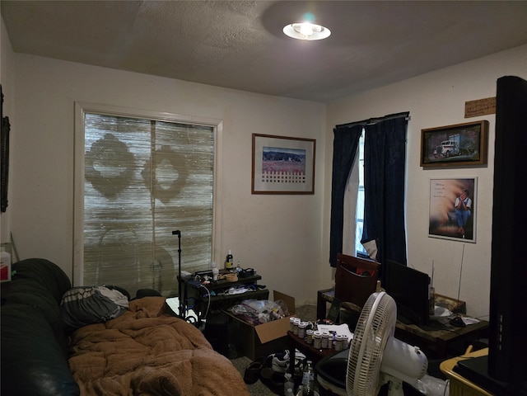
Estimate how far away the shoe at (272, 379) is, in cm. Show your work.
Opposite edges: (263, 367), (282, 395)
True size parallel to the image plane ≈ 24.6 cm
Size in the image = √((282 − 263)² + (395 − 367)²) = 34 px
Focal length ≈ 330 px
Depth = focal length × true size ÷ size in the image = 330 × 24.6 ÷ 34 = 238.8 cm
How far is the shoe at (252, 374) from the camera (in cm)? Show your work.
Opposite edges: (252, 361), (252, 384)
True size parallel to the image plane ≈ 17.0 cm
Size in the image = 384 − 361 = 23 px
Depth = focal length × true size ÷ size in the image = 330 × 17.0 ÷ 23 = 243.9 cm
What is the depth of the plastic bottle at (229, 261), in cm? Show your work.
Opposite edges: (229, 249), (229, 269)
True size parallel to the image plane ≈ 21.0 cm
Size in the image = 269 − 249 = 20 px
Depth = focal length × true size ÷ size in the image = 330 × 21.0 ÷ 20 = 346.5 cm
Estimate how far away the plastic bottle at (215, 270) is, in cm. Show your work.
Opposite edges: (214, 261), (216, 280)
True size parallel to the image plane ≈ 18.5 cm
Size in the image = √((216 − 214)² + (280 − 261)²) = 19 px
Depth = focal length × true size ÷ size in the image = 330 × 18.5 ÷ 19 = 321.3 cm
